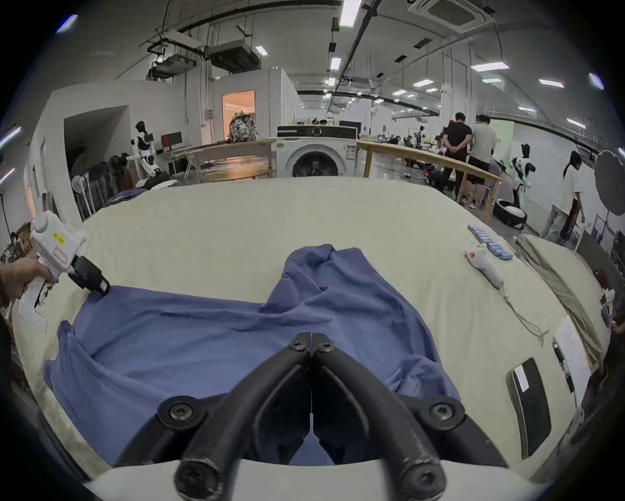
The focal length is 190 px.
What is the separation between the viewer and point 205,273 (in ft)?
1.014

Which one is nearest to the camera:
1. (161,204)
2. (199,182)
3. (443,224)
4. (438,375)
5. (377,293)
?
(438,375)

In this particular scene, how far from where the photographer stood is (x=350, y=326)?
22.6cm

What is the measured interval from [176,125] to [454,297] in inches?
270.54

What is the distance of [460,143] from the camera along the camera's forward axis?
2.093 m

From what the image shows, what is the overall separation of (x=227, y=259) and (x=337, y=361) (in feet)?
1.046

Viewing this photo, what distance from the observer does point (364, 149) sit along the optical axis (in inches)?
49.83

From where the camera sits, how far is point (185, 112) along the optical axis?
154.97 inches

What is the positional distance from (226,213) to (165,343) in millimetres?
417

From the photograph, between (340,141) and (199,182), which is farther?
(199,182)

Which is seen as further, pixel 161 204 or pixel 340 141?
pixel 340 141

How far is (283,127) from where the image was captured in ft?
3.816

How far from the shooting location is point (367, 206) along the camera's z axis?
1.918 ft

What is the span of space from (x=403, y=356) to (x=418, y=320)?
5.6 centimetres

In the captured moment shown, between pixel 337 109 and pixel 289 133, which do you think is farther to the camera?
pixel 337 109

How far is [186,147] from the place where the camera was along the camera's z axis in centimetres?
429.5

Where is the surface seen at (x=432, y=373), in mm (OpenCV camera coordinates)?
(139, 142, 159)

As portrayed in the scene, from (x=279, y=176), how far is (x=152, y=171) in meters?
3.219

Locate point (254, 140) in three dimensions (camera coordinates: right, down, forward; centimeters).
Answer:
(-47.3, -90.1, 133.6)

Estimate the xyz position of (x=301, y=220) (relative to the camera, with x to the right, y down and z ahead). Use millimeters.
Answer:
(-30, -78, 485)

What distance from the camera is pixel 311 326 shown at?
0.743ft

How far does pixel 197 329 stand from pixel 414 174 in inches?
215.68

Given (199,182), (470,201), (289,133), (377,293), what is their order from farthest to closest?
1. (470,201)
2. (199,182)
3. (289,133)
4. (377,293)
